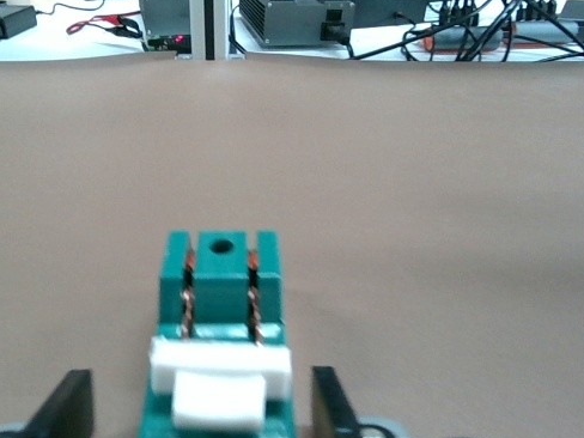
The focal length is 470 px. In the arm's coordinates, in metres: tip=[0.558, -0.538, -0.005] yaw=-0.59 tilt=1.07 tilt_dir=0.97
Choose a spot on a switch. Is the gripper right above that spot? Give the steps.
Switch: pixel (219, 283)
Going straight down, the gripper lands at: (203, 385)
Gap right in the picture ≈ 0.007 m
Gap up in the picture ≈ 0.008 m
Picture right, in the arm's axes = (cos(yaw), sin(yaw)) = (cos(-0.59), sin(-0.59)) = (0.831, -0.556)
Picture up, in the arm's axes = (-sin(yaw), cos(yaw)) = (0.556, 0.831)
Move = gap right · picture right + gap up · picture up = 0.007 · (0.831, -0.556) + 0.008 · (0.556, 0.831) = (0.010, 0.003) m
New position = tip + move = (0.558, -0.538) + (0.010, 0.003) = (0.568, -0.535) m
Length of the move = √(0.010² + 0.003²) = 0.010 m
Lined up (within 0.02 m)? 0.010 < 0.02, so yes
